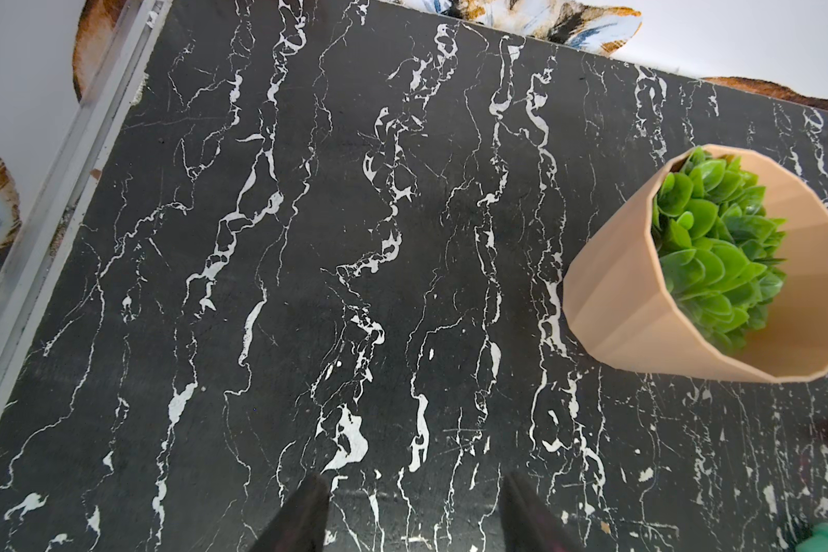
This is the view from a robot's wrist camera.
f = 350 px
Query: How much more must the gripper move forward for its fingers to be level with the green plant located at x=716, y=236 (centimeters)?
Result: 12.1 centimeters
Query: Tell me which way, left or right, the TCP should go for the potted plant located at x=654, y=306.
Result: Right
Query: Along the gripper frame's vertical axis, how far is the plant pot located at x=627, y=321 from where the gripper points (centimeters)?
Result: Down 2.3 centimeters
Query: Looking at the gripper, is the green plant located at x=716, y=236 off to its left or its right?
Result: Right
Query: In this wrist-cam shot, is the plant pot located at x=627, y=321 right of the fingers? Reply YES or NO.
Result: YES
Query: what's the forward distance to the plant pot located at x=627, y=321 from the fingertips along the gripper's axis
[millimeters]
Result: 124 millimeters
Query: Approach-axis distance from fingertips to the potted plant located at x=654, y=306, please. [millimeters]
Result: 104 millimeters
